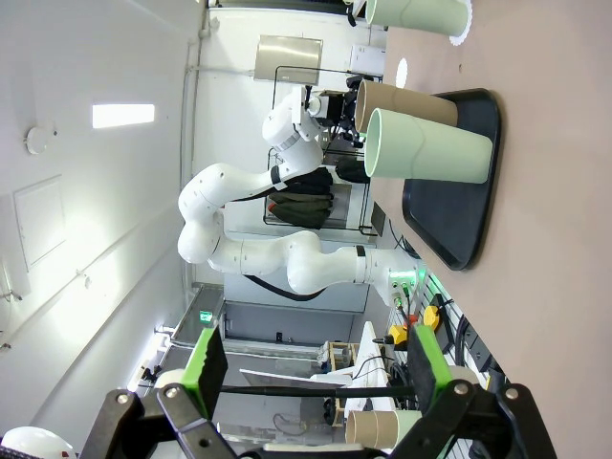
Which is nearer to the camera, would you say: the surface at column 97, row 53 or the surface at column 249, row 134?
The surface at column 97, row 53.
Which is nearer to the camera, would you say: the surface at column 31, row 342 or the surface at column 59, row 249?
The surface at column 31, row 342.
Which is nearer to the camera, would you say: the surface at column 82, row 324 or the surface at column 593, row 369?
The surface at column 593, row 369.
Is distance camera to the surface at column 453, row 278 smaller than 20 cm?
No.
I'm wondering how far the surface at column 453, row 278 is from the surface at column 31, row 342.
228 cm.
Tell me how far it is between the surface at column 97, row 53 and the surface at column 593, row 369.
305 cm.
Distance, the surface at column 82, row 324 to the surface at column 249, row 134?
312 cm.
